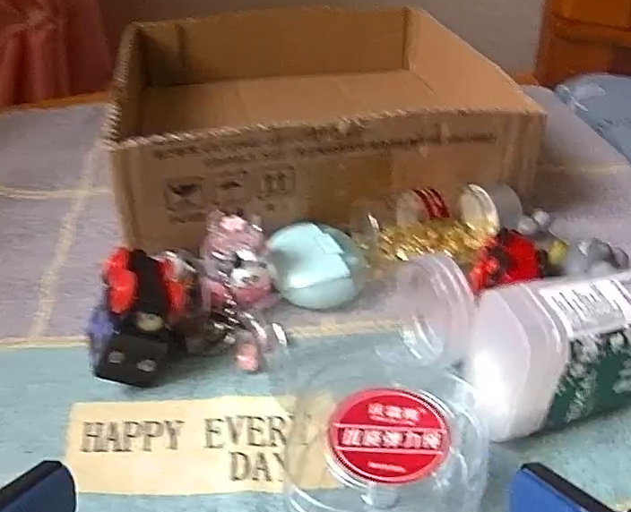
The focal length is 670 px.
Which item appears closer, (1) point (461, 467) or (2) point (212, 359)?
(1) point (461, 467)

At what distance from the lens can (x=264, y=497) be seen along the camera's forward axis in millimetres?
251

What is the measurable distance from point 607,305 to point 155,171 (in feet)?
0.74

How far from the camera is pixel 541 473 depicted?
0.12 m

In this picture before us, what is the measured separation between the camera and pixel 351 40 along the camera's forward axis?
1.862ft

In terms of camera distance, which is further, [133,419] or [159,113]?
[159,113]

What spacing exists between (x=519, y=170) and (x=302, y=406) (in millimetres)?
199

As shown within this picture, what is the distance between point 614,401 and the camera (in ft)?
0.90

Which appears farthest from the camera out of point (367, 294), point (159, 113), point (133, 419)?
point (159, 113)

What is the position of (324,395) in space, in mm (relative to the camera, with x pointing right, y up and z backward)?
(4, -62, -296)

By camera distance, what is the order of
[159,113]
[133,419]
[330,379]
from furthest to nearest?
[159,113], [330,379], [133,419]

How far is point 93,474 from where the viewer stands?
0.840 ft

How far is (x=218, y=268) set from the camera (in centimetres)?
32.1

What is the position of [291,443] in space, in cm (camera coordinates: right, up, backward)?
(-1.0, -7.9, -27.4)

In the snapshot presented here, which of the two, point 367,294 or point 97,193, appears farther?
point 97,193

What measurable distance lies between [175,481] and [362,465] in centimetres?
8.5

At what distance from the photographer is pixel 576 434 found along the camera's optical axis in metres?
0.28

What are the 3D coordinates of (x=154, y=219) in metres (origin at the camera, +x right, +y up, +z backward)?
(-0.087, 0.020, -0.355)

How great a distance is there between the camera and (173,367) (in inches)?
12.12

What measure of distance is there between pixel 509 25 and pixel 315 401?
3.187 feet

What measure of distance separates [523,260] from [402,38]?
13.24 inches

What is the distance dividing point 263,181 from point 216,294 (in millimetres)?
68

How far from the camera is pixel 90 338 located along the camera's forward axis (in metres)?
0.29
